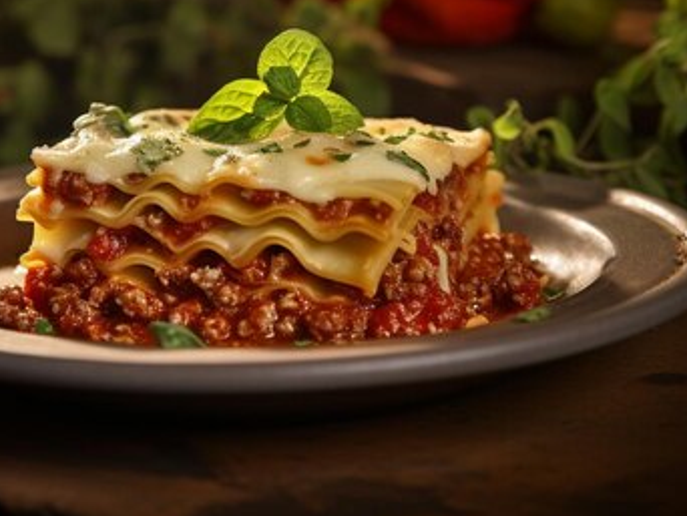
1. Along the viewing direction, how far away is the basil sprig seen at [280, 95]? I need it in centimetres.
77.1
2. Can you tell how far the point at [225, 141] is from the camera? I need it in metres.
0.770
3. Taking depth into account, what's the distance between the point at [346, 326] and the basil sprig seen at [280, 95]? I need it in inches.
2.9
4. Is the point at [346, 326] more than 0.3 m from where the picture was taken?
Yes
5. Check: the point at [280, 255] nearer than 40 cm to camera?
No
